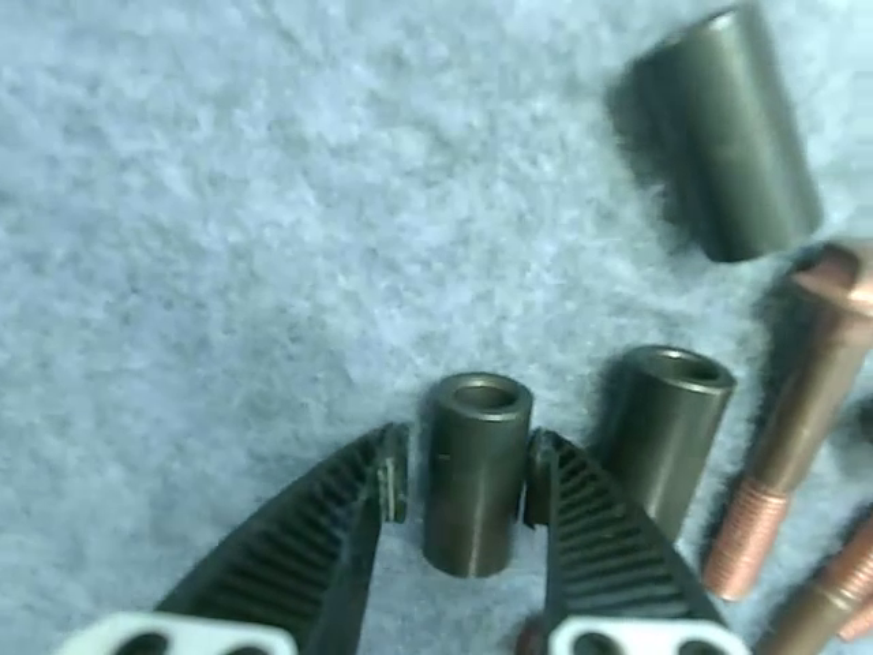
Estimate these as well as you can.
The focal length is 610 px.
Give me the width of the sleeve, please. Tell me briefly. -> Looks like 0.018 m.
How far away does the bolt sit from the point where this was shot? Tell me briefly. -> About 0.105 m from the camera.
How long is the sleeve? Tell me briefly. -> 0.038 m.
